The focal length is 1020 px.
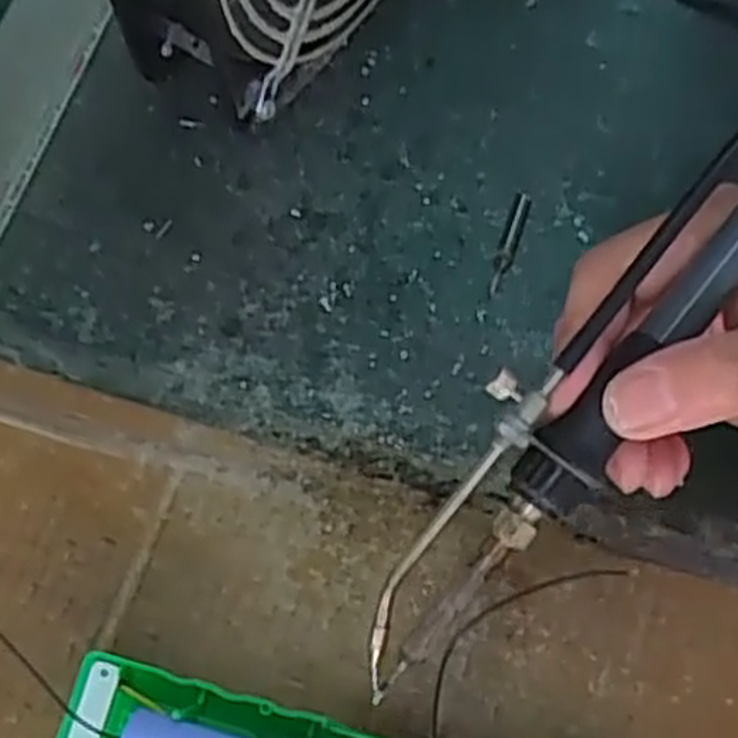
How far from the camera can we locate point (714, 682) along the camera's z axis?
0.30 meters

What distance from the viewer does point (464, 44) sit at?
0.40 metres

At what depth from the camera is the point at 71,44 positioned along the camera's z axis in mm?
401

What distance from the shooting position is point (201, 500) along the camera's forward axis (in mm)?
333

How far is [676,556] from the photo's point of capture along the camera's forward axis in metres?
0.33

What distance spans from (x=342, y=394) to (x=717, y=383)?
14.3 cm

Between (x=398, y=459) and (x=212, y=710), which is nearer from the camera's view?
(x=212, y=710)

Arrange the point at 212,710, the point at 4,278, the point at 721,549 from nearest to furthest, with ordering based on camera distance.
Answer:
the point at 212,710
the point at 721,549
the point at 4,278

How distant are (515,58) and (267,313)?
14.0 cm

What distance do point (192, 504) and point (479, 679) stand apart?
0.11m

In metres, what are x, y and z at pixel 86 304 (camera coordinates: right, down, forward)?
(-0.100, -0.023, 0.365)

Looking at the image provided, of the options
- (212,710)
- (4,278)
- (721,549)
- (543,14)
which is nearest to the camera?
(212,710)

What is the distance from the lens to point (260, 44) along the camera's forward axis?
351 mm

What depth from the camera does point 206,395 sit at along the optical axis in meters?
0.35

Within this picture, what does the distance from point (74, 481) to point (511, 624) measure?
15.0 cm

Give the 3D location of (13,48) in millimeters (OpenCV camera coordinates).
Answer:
(-136, -121, 401)

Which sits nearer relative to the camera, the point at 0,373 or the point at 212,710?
the point at 212,710

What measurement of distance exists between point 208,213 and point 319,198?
0.04 m

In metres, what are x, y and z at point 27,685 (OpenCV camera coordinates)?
(-0.106, 0.098, 0.308)

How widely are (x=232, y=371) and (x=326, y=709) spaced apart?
4.76 inches

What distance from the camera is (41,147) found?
38.5cm

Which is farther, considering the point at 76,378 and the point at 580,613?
the point at 76,378

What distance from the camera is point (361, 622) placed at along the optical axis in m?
0.32
